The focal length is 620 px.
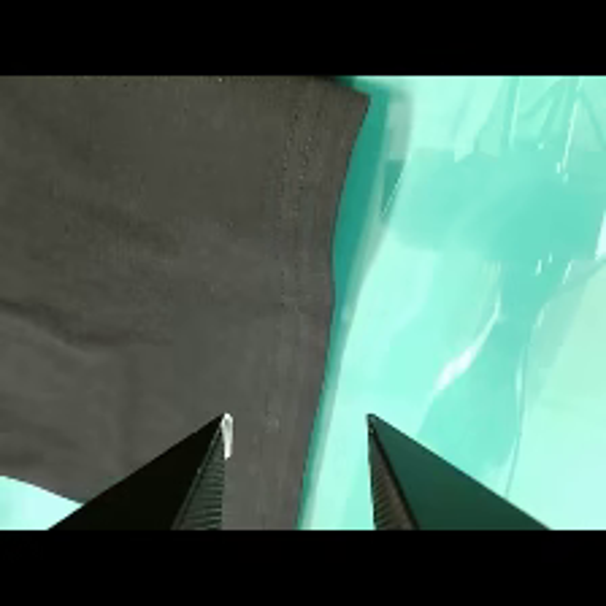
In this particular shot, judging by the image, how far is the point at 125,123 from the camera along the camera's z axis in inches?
9.67

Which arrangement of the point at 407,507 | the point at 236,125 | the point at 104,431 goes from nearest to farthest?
the point at 407,507 → the point at 236,125 → the point at 104,431

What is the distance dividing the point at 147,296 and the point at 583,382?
182 millimetres

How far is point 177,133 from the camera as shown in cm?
24.1

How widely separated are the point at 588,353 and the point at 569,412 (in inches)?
1.04

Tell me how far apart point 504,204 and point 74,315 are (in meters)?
0.195

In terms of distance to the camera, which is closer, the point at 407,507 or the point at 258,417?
the point at 407,507

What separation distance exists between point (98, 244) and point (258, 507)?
0.487ft

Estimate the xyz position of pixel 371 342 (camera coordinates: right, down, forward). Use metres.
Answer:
(0.045, 0.002, 0.256)

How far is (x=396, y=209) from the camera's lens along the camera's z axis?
0.753 ft

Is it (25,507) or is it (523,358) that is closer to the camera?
(523,358)

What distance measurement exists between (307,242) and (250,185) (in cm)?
3.1

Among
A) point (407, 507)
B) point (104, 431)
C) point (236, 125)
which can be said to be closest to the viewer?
point (407, 507)

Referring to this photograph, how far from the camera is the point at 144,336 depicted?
28.9 centimetres

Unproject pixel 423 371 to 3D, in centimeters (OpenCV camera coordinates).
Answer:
(6.5, 1.4, 25.4)

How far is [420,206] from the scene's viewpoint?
226 millimetres

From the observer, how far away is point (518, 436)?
0.253 metres

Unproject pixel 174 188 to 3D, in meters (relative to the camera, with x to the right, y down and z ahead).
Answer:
(-0.036, -0.060, 0.251)

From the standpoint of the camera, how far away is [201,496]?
0.131 m

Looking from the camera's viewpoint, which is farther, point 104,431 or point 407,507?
point 104,431

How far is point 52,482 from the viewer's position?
0.343 metres

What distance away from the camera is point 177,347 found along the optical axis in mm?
286

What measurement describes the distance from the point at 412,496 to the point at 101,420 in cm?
22.3
